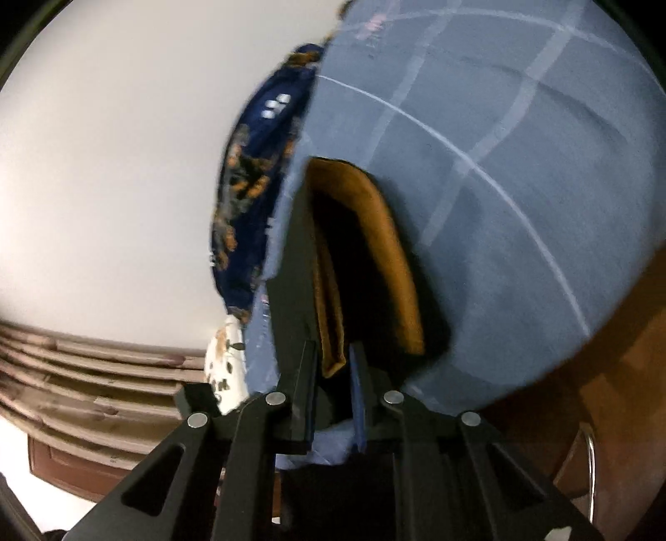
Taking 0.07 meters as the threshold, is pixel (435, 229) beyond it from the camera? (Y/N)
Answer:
Y
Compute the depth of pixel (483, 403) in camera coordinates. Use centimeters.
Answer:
10.7 centimeters
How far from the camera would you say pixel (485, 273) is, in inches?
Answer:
4.6 inches
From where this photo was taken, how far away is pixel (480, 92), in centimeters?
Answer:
10.3 centimeters
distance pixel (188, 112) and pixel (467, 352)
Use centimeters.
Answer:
73.7 centimeters
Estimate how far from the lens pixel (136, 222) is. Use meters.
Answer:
0.655 meters
